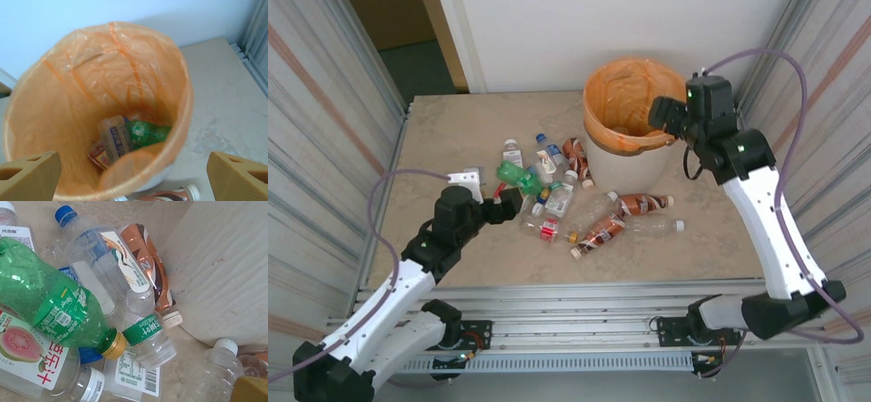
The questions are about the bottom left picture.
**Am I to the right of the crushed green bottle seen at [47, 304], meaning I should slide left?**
Yes.

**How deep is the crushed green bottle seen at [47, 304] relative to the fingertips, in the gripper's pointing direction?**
That'd be 5.3 in.

